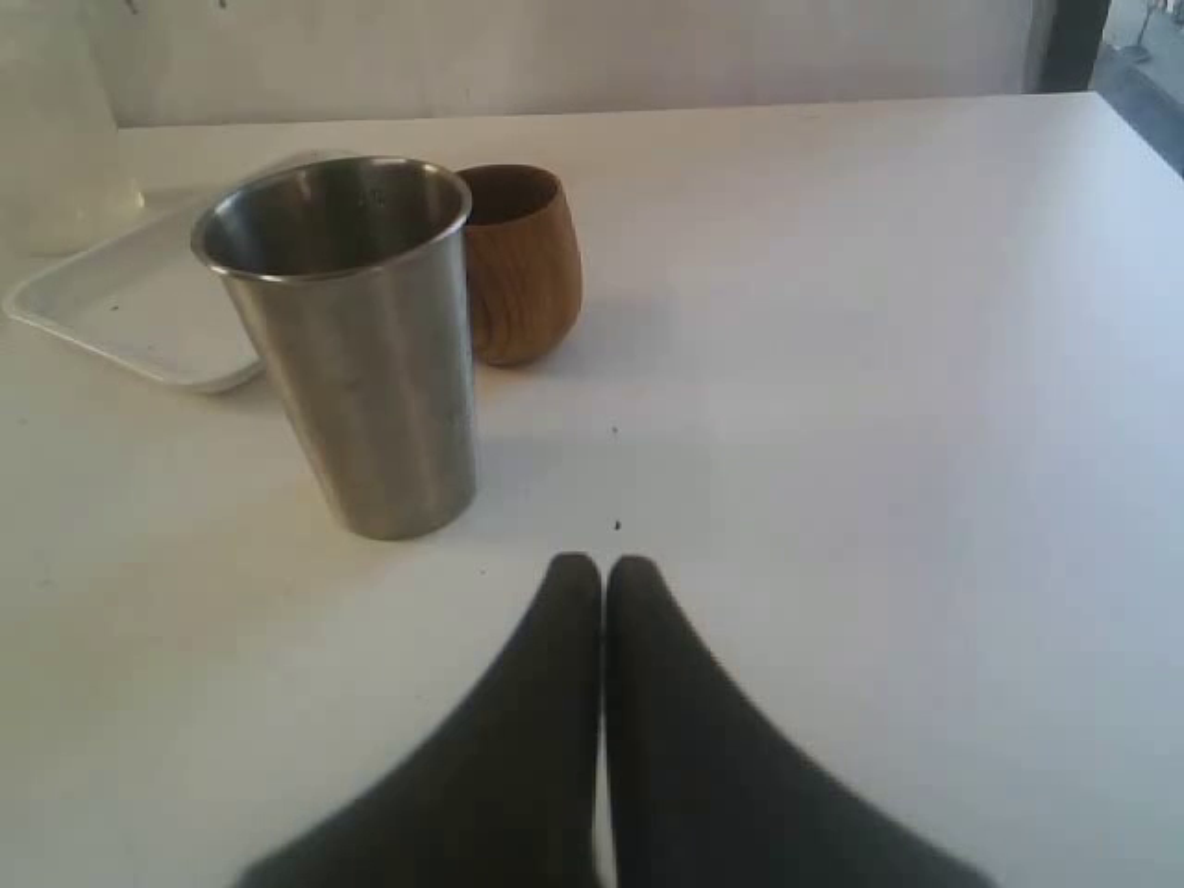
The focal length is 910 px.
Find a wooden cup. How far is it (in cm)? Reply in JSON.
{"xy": [522, 259], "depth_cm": 39.2}
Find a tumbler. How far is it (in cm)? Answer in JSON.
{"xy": [352, 352], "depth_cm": 27.7}
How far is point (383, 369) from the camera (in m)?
0.286
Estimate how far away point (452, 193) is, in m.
0.307
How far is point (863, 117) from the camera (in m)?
0.671
